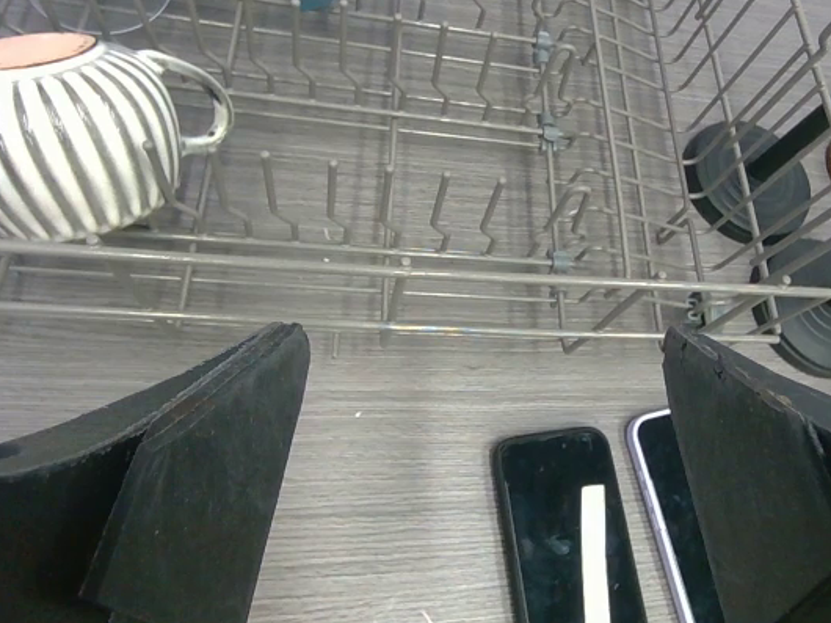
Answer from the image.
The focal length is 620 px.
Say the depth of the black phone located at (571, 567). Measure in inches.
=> The camera depth at the black phone located at (571, 567) is 13.8 inches.
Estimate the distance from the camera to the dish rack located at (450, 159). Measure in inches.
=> The z-distance from the camera to the dish rack is 17.5 inches.
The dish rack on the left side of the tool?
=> yes
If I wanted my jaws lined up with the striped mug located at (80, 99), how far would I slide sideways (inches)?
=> Centering the tool tip on the striped mug calls for a sideways translation of 6.8 inches left.
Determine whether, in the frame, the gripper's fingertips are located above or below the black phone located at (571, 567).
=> The gripper's fingertips appear above the black phone located at (571, 567) in the frame.
